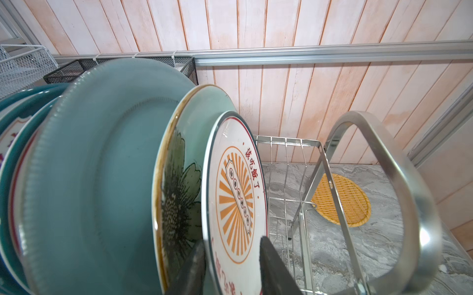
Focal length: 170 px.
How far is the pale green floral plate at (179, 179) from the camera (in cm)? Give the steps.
Real size ≈ 12.2 cm
Opposite edges: (159, 274), (208, 84)
Size in pixels = √((208 - 159)² + (274 - 84)²) = 196 px
Depth = focal length × real size / size in pixels = 170 × 12.2 / 196 = 10.6 cm
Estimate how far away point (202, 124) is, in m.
0.135
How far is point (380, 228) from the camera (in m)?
0.481
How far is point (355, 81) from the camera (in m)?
0.475
